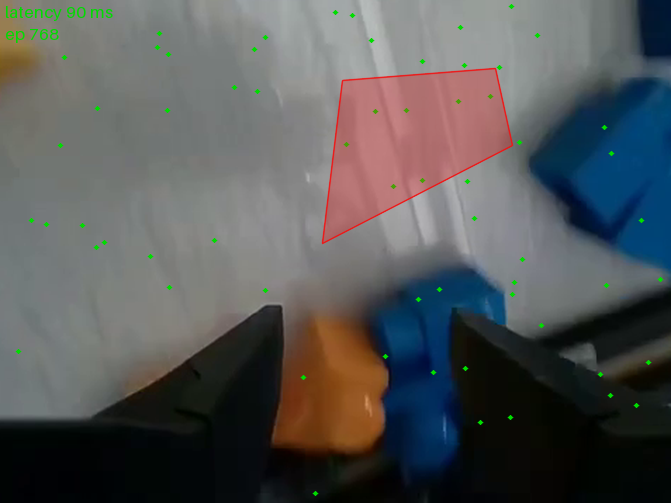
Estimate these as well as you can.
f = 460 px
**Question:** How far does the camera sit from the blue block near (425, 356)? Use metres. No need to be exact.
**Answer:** 0.21

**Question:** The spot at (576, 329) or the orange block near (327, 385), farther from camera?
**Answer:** spot at (576, 329)

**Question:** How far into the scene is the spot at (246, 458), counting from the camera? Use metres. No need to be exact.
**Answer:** 0.07

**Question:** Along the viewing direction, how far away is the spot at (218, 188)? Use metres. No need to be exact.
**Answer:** 0.19

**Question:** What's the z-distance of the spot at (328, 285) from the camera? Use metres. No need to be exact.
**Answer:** 0.21

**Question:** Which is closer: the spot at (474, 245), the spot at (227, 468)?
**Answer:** spot at (227, 468)

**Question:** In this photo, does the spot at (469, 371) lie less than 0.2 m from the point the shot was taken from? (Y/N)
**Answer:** Y.

